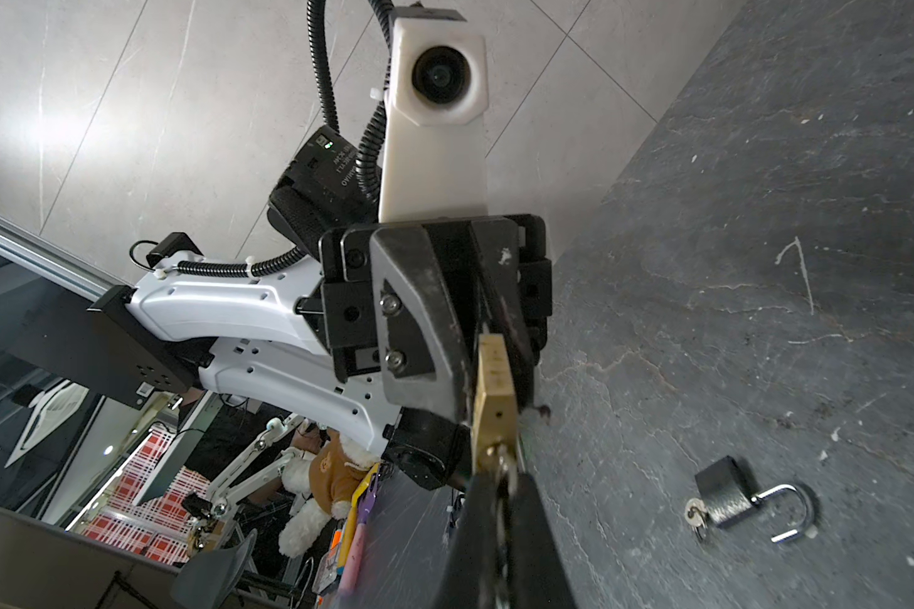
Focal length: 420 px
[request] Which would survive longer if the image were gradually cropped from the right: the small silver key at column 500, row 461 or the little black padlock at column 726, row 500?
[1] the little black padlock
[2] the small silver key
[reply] 2
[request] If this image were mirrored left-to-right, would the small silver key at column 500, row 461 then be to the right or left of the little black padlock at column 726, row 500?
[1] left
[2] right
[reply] 2
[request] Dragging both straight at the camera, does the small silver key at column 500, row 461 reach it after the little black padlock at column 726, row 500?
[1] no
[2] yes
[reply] 1
